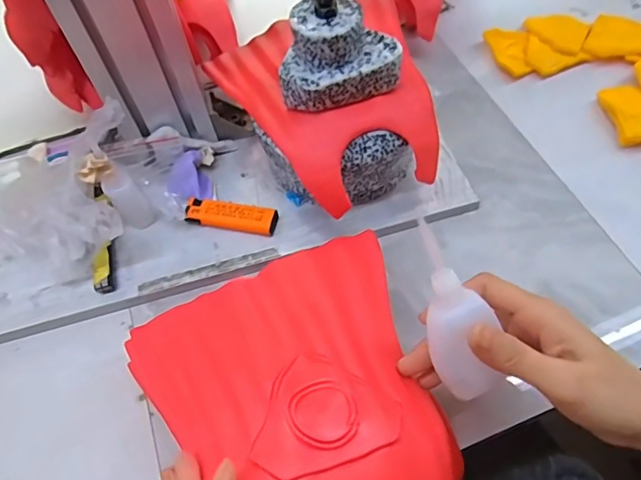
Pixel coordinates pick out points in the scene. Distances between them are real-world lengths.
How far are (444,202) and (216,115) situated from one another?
228mm

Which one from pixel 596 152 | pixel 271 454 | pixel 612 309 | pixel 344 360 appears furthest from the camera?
pixel 596 152

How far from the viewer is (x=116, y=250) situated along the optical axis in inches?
17.72

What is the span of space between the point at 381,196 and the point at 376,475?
0.260 m

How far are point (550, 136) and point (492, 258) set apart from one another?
6.26 inches

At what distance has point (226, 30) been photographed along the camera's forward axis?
552 millimetres

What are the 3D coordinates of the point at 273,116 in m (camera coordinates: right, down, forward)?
(-0.037, -0.100, 0.413)

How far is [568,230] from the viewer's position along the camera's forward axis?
432 mm

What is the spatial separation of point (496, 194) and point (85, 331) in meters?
0.371

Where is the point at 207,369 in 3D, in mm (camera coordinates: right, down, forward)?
(-68, 79, 311)

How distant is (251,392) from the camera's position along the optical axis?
0.927 feet

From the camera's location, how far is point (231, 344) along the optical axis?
1.035 ft

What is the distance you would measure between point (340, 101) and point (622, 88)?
0.306m

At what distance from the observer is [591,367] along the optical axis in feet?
0.861

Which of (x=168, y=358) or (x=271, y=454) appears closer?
(x=271, y=454)

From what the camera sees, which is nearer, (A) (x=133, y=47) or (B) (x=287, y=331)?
(B) (x=287, y=331)

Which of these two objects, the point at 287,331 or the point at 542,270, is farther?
the point at 542,270

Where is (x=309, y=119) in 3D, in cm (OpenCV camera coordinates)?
(-0.9, -9.4, 40.0)

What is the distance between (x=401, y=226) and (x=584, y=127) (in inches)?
8.69

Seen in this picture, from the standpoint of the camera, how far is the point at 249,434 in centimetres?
26.3

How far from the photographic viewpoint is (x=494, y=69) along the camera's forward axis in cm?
55.4

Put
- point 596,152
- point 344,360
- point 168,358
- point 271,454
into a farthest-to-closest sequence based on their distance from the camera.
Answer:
1. point 596,152
2. point 168,358
3. point 344,360
4. point 271,454

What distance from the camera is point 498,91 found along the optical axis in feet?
1.758
